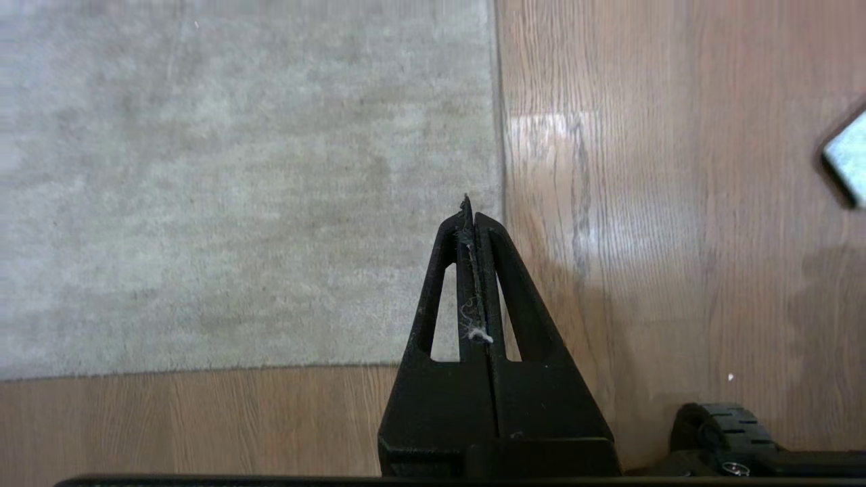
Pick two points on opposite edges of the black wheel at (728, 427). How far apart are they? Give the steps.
Actual span ≈ 10.5 cm
Edges: (673, 426), (765, 428)
Span in pixels = √((765 - 673)² + (428 - 426)²) = 92 px
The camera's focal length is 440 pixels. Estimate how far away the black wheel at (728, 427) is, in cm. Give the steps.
Depth = focal length · actual span / span in pixels = 440 · 10.5 / 92 = 50.2 cm
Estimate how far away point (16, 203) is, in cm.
61.9
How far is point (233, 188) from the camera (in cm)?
61.0
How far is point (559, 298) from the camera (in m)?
0.604
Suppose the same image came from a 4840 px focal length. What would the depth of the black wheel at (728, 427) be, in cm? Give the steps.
Depth = focal length · actual span / span in pixels = 4840 · 10.5 / 92 = 552.4 cm
